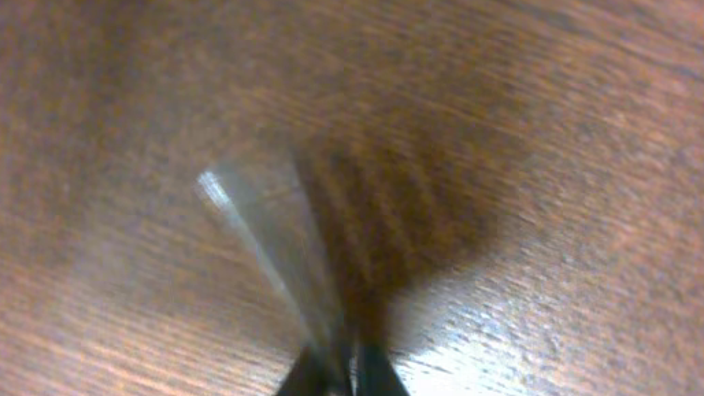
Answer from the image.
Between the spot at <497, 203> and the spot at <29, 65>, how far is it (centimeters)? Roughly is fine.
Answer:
Just about 10 cm.
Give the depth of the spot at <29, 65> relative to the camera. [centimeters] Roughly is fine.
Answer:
Estimated at 9 cm.
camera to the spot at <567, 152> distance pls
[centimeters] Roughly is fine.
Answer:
Around 9 cm.
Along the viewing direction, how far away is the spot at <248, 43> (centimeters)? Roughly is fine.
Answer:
Its depth is about 9 cm.
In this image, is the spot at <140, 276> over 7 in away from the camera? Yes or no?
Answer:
No
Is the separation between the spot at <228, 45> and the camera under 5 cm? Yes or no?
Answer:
No
